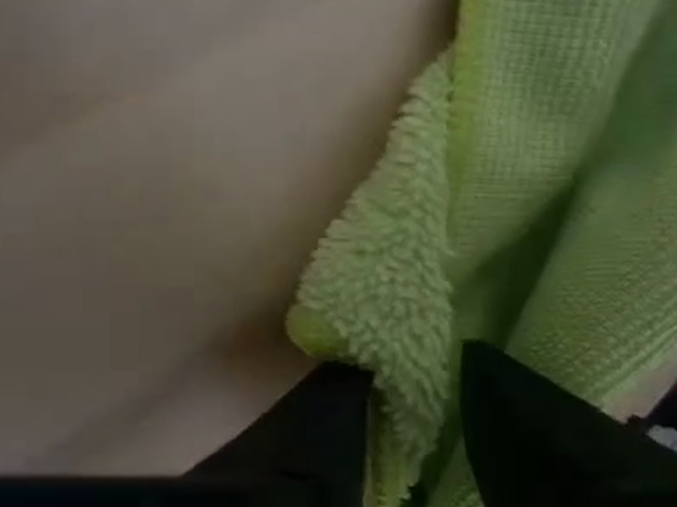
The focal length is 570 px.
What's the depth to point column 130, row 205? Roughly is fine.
8 cm.
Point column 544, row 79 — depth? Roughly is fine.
10 cm.
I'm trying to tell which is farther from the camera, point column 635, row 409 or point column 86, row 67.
Point column 635, row 409.
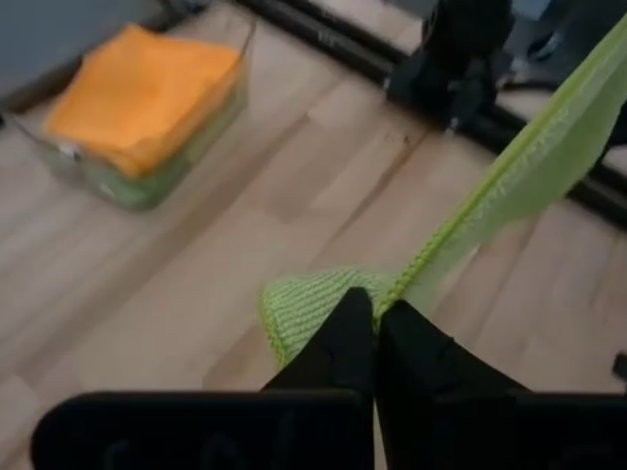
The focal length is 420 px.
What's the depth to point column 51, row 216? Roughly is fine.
45 cm.
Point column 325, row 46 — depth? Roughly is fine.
61 cm.
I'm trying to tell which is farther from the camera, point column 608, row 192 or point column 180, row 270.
Point column 608, row 192.
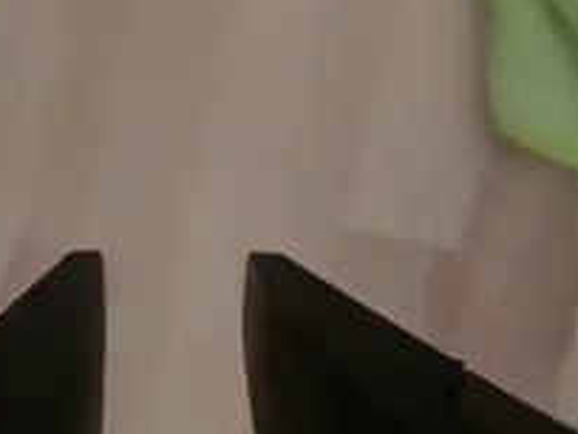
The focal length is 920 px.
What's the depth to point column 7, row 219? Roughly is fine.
22 cm.
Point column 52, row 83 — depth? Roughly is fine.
22 cm.
